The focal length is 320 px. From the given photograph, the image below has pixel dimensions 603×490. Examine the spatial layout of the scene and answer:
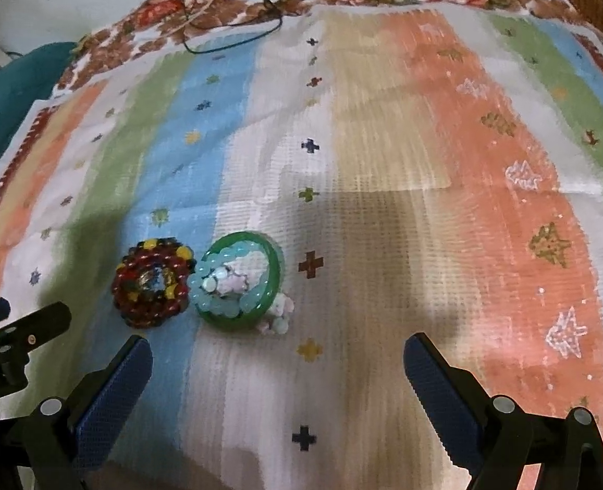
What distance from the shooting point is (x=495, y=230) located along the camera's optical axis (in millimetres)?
209

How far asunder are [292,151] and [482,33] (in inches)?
15.34

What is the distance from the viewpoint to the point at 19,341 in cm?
10.2

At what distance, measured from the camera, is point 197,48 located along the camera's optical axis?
1.569 feet

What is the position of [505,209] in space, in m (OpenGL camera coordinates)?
(0.161, 0.029, -0.216)

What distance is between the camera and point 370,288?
0.21 meters

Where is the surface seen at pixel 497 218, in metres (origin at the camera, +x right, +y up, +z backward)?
(0.151, 0.021, -0.213)

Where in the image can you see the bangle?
(241, 280)

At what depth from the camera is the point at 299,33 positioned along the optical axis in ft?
1.36

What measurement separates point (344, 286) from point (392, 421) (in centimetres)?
9.4

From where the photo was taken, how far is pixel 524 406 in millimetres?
148

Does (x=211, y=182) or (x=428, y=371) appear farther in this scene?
(x=211, y=182)

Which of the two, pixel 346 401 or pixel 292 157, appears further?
pixel 292 157

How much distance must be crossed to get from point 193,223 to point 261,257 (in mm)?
77

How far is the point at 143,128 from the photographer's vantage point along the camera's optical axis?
37.4 centimetres

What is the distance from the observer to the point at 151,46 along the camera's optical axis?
542 millimetres

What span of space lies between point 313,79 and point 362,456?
368 millimetres

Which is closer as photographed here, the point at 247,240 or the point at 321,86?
the point at 247,240
